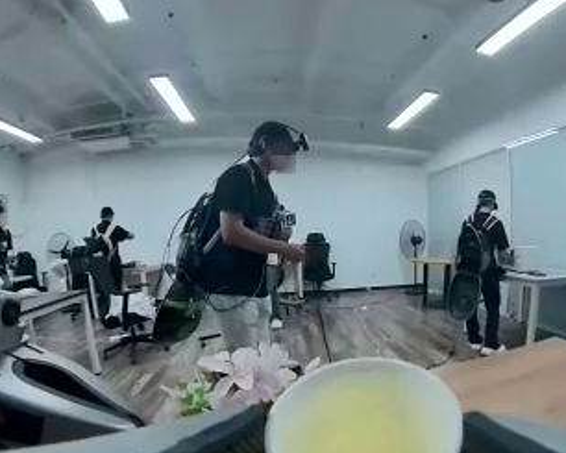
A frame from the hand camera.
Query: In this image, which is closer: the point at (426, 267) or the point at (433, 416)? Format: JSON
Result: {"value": "point at (433, 416)"}
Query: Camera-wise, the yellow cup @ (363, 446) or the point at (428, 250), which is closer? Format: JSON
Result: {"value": "yellow cup @ (363, 446)"}
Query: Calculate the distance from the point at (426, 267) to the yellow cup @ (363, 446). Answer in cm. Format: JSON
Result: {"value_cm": 470}
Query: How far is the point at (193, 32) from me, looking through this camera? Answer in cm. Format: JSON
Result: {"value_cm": 344}
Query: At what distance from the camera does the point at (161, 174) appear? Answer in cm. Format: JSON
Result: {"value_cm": 529}
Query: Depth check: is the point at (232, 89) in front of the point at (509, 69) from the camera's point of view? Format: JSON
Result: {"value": false}
